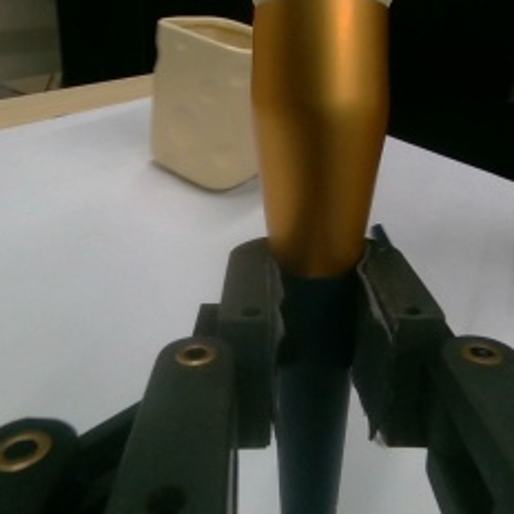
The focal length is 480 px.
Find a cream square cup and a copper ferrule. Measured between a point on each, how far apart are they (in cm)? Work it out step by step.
Cream square cup: pixel (202, 111), depth ≈ 33.3 cm
Copper ferrule: pixel (320, 32), depth ≈ 7.3 cm
Offset across the image ≈ 8.1 cm
Depth offset = 33.3 − 7.3 = 26.0 cm
Straight-line distance = √(offset across the image² + depth offset²) = √(8.1² + 26.0²) = 27.2 cm
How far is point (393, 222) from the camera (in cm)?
39.2
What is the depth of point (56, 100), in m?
0.492
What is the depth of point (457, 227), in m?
0.409
